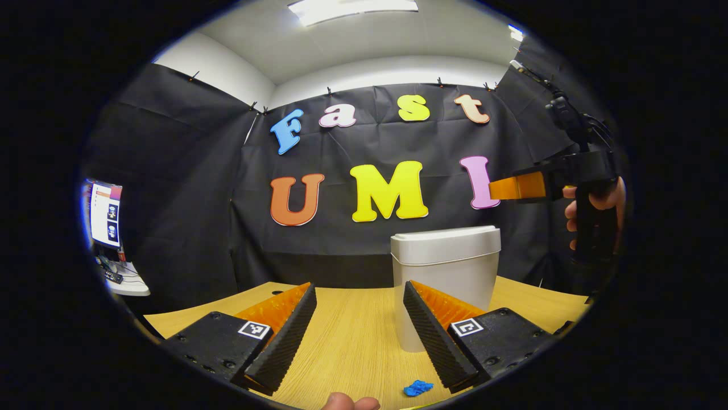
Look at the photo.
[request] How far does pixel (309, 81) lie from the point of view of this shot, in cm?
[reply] 127.0 centimeters
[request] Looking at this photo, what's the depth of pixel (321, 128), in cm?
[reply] 92.2 centimeters
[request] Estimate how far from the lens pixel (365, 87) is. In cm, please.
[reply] 92.4 centimeters
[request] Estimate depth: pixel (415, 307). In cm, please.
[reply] 10.8 centimeters
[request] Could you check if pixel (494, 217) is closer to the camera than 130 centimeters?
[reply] yep
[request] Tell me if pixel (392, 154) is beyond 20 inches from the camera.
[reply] yep
